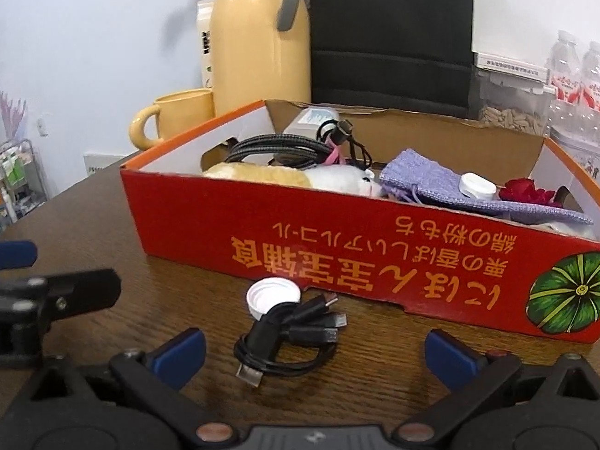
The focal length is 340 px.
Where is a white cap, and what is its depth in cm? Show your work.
Position in the image: (273, 296)
Endpoints: (247, 305), (295, 283)
Apparent size = √((295 − 247)² + (305 − 283)²) = 53 px
Physical size ≈ 3.0 cm
Distance from the camera = focal length × physical size / apparent size = 340 × 3.0 / 53 = 19.2 cm
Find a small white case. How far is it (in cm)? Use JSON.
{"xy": [478, 185], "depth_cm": 22.6}
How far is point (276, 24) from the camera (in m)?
0.349
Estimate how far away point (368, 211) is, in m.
0.158
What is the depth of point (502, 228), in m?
0.139
